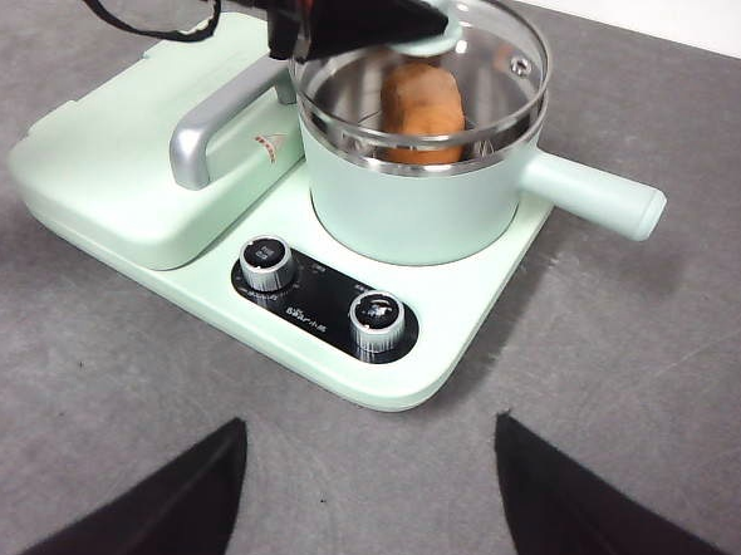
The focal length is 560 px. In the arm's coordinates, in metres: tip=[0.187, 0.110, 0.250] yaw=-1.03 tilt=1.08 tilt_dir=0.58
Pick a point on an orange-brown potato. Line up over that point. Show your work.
Orange-brown potato: at (421, 111)
Going straight down, the gripper lands: below the image
Error right in the image ≈ 0.024 m
Error up in the image ≈ 0.257 m
Image right, in the arm's axes = (cos(yaw), sin(yaw)) = (cos(-1.03), sin(-1.03)) = (0.515, -0.857)
Image up, in the arm's axes = (-sin(yaw), cos(yaw)) = (0.857, 0.515)
Move = error right × image right + error up × image up = 0.024 × (0.515, -0.857) + 0.257 × (0.857, 0.515) = (0.233, 0.112) m
Goal = tip + move = (0.187, 0.110) + (0.233, 0.112) = (0.420, 0.222) m
Distance to move = √(0.233² + 0.112²) = 0.259 m
Lined up to begin with (within 0.02 m)? 0.259 ≥ 0.02, so no
